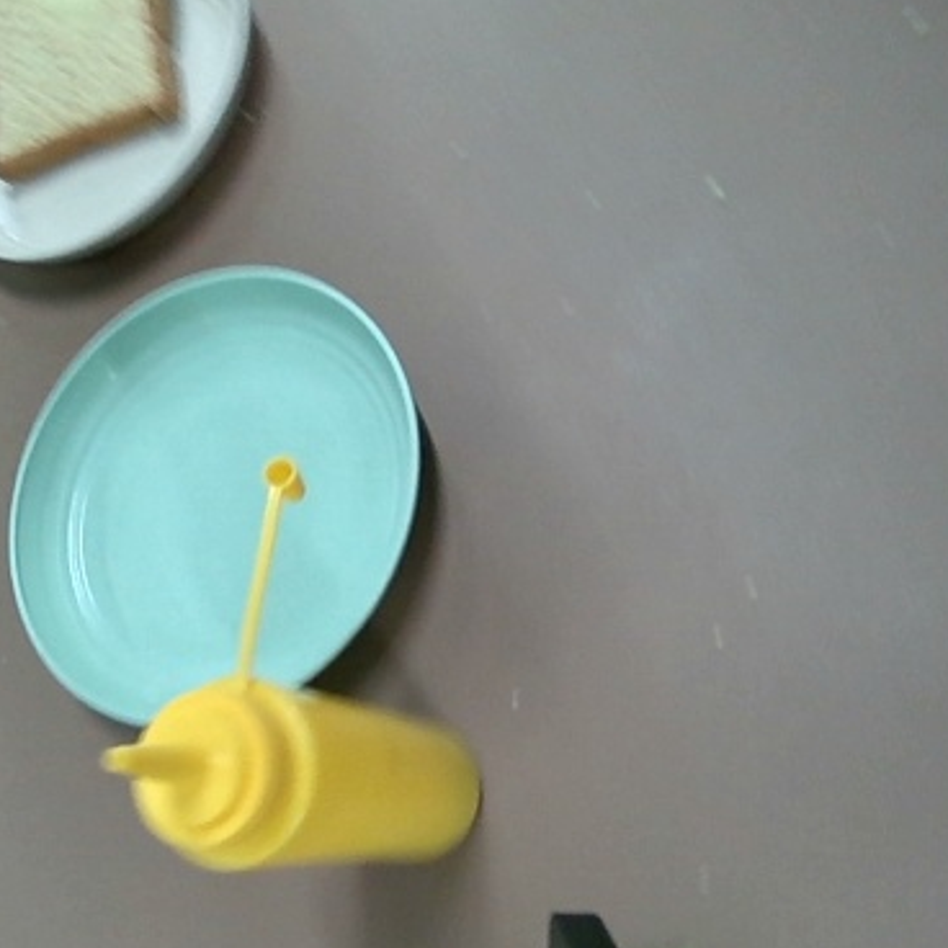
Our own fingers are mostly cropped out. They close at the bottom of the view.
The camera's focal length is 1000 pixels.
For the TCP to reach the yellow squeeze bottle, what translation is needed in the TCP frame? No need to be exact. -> 1 centimeter left, 1 centimeter up and 7 centimeters forward to reach the yellow squeeze bottle.
